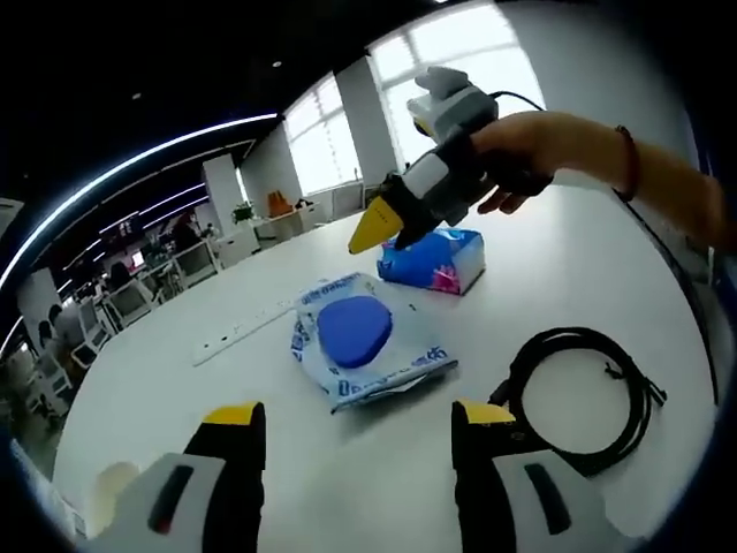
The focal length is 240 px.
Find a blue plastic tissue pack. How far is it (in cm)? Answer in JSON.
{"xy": [364, 342], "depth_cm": 22.3}
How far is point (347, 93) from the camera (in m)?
2.399
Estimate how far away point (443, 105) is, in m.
0.142
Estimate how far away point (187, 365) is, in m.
0.279
